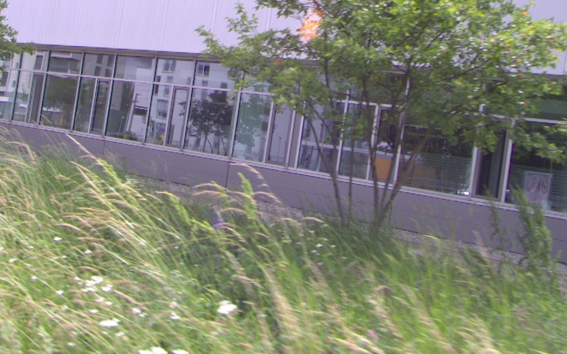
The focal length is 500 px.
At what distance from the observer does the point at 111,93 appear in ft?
50.1

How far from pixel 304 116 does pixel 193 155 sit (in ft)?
29.7

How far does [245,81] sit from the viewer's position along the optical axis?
5060mm

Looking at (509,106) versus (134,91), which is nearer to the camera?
(509,106)

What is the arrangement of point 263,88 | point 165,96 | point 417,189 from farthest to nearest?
point 165,96 → point 417,189 → point 263,88

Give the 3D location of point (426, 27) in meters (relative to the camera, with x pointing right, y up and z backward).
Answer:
(1.29, 1.31, -4.61)

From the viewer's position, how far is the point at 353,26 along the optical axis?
5209mm

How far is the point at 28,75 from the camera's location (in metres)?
17.2

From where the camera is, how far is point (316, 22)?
18.0ft

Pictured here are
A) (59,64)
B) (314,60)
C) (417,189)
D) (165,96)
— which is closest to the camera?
(314,60)

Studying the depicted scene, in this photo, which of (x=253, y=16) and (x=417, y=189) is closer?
(x=253, y=16)

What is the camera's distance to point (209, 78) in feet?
49.1

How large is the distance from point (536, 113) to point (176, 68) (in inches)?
476

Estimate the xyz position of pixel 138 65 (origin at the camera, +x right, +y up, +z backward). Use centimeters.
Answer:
(-544, 400, -1816)

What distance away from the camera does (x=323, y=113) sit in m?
5.34

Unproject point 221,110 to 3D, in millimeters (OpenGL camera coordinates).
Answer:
(-2356, 2405, -18710)

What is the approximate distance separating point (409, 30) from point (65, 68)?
15.1 meters

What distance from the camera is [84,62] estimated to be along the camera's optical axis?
15.8 metres

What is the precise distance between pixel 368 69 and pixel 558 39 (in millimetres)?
1902

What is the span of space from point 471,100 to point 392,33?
3.33 ft

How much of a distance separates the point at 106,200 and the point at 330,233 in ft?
8.61

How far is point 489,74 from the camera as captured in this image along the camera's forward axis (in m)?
5.49

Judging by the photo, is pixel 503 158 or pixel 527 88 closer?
pixel 527 88
